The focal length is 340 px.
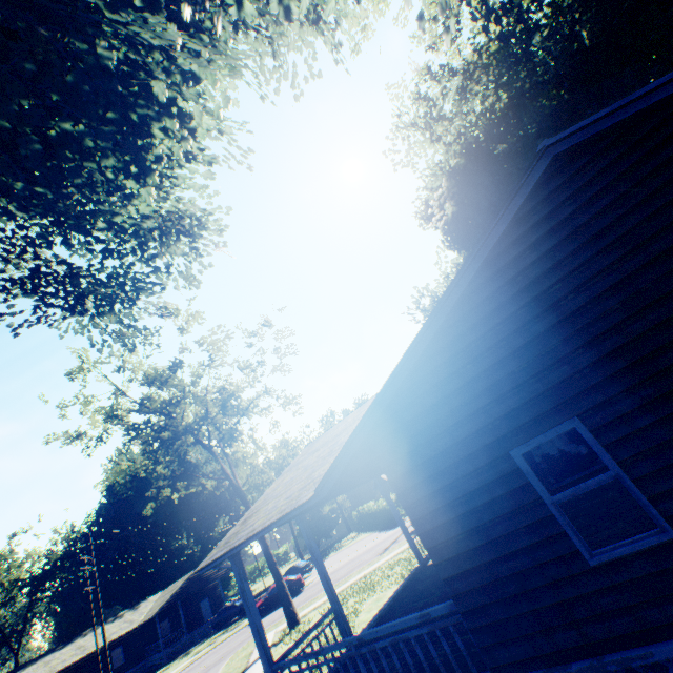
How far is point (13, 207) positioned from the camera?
474 inches

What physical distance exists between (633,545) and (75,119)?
68.0 ft

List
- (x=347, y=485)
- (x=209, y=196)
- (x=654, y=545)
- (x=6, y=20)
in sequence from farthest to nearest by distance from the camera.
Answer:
1. (x=209, y=196)
2. (x=6, y=20)
3. (x=347, y=485)
4. (x=654, y=545)

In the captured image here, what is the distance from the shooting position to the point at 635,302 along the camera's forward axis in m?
4.39

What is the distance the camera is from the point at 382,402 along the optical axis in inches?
226

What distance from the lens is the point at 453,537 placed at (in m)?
5.36

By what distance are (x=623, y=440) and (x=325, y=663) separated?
22.0ft

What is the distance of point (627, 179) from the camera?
4566 millimetres

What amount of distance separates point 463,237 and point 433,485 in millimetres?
16522

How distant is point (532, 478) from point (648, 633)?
1.94 m

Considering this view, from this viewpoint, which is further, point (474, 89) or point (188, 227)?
point (188, 227)

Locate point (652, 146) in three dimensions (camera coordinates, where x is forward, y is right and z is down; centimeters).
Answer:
(445, 418, -251)

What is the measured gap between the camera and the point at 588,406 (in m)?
4.56

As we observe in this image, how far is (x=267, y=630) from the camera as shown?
72.4 feet

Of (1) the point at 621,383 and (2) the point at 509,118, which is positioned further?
(2) the point at 509,118

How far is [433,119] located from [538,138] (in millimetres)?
5675

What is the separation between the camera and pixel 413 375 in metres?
6.01

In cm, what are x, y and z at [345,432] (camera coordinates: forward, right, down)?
(967, 26, 277)

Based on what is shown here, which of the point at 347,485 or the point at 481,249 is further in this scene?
the point at 347,485

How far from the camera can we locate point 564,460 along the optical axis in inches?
501

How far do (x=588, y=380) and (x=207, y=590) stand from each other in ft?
185

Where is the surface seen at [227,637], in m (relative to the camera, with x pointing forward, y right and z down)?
(28.41, -9.19, 25.43)

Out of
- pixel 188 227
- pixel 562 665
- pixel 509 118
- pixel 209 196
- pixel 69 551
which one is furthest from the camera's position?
pixel 69 551
